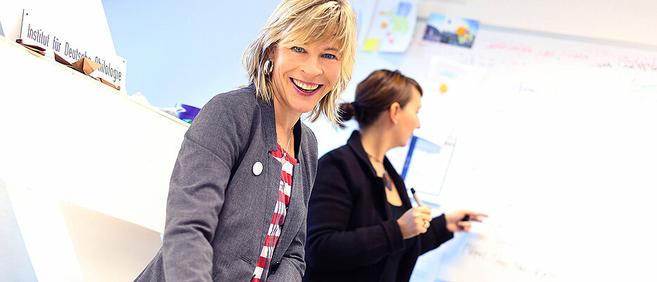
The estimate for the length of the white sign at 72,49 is 0.39 m.
